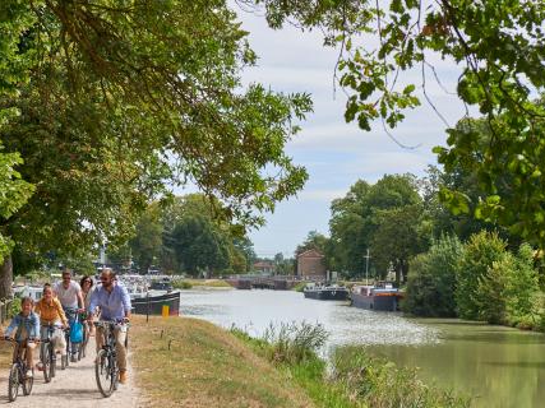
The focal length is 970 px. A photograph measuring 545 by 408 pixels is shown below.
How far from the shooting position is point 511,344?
42479 mm

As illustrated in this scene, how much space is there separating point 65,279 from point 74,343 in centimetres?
125

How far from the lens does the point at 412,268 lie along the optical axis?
246 feet

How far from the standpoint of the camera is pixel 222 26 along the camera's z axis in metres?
9.65

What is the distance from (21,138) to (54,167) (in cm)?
122

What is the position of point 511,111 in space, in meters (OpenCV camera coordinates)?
(1.24, -0.48, 5.11)

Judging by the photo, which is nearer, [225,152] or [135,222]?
[225,152]

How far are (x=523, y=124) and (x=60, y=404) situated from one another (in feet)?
30.7

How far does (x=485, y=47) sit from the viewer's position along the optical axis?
5170 millimetres

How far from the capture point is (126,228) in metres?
24.6

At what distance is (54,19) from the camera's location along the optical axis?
1548cm

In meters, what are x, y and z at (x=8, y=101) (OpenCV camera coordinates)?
(-5.90, -2.30, 21.50)

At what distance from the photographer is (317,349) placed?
2900cm

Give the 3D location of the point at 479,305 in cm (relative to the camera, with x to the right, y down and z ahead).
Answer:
(1286, 632, 6106)

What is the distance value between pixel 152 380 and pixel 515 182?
11731 mm

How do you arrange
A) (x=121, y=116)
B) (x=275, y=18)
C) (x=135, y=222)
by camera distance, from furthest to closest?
(x=135, y=222), (x=121, y=116), (x=275, y=18)

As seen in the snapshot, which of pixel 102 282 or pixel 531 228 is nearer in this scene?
pixel 531 228

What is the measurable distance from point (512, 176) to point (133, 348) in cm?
1727

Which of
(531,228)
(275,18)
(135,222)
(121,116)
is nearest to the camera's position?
(531,228)

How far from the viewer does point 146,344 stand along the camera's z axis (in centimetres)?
2277

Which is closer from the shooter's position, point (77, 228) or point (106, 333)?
point (106, 333)

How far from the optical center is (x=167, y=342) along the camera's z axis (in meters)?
23.5

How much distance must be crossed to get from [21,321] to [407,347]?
88.2 ft
